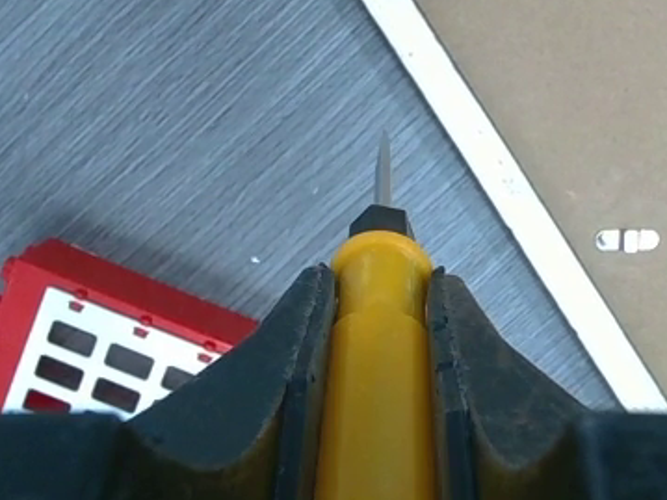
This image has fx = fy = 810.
Q1. Estimate the camera's range to the surface at (x=149, y=105). I need it in cm.
A1. 30.8 centimetres

Q2. Order the surface at (x=381, y=342) and the surface at (x=420, y=155) by distance to the camera: which is closest?
A2. the surface at (x=381, y=342)

Q3. Is the camera more than 16 centimetres away from the surface at (x=227, y=261)? (yes/no)
A3. yes

Q4. What depth would a depth sensor at the camera report for the surface at (x=300, y=255)? I need it in cm.
A4. 32.0 centimetres

Q5. Which would the camera see as farther away: the surface at (x=489, y=45) or the surface at (x=134, y=441)?
A5. the surface at (x=489, y=45)

